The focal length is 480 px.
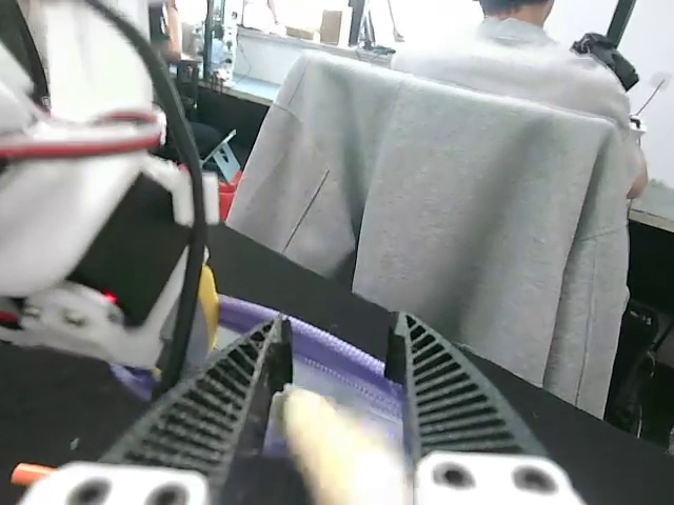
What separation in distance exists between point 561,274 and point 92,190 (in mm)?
593

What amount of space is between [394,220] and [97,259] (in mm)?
585

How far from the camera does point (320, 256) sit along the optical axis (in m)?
0.825

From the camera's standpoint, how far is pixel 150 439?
86 millimetres

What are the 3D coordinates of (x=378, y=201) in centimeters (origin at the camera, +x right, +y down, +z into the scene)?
(7.0, -7.1, 71.2)

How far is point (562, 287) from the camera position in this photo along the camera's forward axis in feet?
2.039

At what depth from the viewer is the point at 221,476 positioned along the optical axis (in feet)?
0.263

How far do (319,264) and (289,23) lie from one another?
2.607 meters

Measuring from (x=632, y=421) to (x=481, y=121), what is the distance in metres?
1.340

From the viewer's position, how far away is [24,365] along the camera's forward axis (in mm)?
356

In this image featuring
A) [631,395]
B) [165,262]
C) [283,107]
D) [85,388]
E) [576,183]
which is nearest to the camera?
[165,262]

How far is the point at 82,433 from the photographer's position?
0.311m

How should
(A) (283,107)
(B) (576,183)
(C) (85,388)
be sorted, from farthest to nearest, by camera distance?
1. (A) (283,107)
2. (B) (576,183)
3. (C) (85,388)

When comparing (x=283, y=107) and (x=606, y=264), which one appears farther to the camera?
(x=283, y=107)

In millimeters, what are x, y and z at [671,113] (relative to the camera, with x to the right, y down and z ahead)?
(1253, -502, 1756)

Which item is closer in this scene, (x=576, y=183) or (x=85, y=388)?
(x=85, y=388)

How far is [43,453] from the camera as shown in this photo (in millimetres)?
293

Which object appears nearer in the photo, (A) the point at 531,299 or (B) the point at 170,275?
(B) the point at 170,275

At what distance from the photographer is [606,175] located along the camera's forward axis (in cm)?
54.8

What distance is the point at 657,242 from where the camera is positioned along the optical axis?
4.282ft

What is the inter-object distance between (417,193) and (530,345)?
0.254 m

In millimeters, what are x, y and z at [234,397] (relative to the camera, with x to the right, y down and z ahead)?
(-20, 31, 99)

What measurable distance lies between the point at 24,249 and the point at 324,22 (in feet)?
9.937
